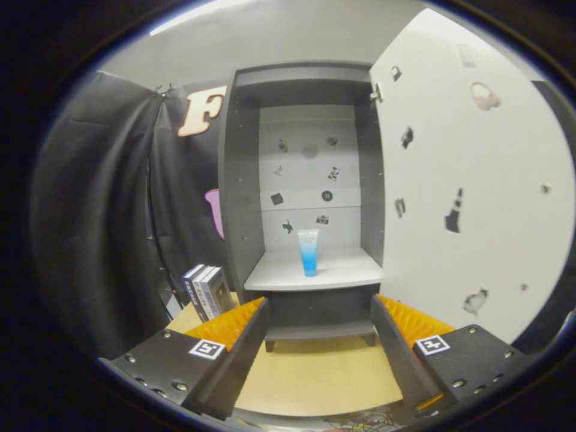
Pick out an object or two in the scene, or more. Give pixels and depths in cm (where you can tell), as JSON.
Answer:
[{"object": "wooden tabletop", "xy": [311, 375]}, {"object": "white cabinet door", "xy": [485, 198], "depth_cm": 11.6}, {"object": "blue-and-white squeeze tube", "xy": [308, 252], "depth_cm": 43.4}, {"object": "tall grey cabinet", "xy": [242, 198], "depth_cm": 49.3}]

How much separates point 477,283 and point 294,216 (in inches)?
23.36

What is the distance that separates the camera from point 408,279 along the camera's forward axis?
27.3 cm

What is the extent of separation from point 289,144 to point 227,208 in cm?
39.9

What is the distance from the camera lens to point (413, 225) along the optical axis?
10.58 inches

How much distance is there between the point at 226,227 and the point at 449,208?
0.391 m

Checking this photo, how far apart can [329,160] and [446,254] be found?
0.549 m

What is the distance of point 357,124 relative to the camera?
1.951 feet

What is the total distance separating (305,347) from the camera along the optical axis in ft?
1.657

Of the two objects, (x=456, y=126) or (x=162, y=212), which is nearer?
(x=456, y=126)

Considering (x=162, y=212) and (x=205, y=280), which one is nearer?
(x=205, y=280)

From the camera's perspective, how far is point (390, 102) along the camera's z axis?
0.295m

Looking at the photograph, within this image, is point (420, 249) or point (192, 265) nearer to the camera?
point (420, 249)

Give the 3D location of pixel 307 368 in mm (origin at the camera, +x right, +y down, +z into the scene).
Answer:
(29, 505, 401)

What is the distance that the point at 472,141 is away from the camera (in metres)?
0.120

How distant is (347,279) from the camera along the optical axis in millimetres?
411

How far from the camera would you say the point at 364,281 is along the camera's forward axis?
395 mm

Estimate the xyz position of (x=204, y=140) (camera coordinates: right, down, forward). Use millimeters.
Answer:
(-412, -410, 823)
